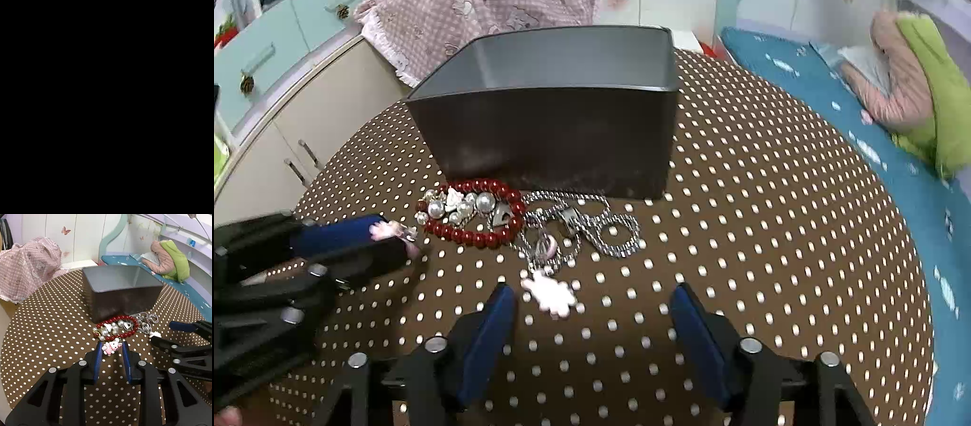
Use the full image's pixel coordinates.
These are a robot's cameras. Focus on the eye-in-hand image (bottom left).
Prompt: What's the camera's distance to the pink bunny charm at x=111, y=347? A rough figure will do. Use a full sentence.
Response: The camera is separated from the pink bunny charm at x=111, y=347 by 0.13 m.

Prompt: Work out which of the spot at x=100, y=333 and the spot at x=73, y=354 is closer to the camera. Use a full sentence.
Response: From the camera's viewpoint, the closer of the spot at x=100, y=333 and the spot at x=73, y=354 is the spot at x=73, y=354.

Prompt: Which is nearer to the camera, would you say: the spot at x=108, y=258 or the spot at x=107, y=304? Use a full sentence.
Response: In the depth comparison of the spot at x=108, y=258 and the spot at x=107, y=304, the closer one is the spot at x=107, y=304.

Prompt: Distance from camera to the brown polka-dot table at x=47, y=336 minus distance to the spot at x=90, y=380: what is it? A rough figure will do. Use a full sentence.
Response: The depth of the brown polka-dot table at x=47, y=336 exceeds that of the spot at x=90, y=380 by 0.08 m.

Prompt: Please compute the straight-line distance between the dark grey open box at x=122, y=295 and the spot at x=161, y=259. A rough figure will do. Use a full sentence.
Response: The segment joining the dark grey open box at x=122, y=295 and the spot at x=161, y=259 has a length of 1.30 m.

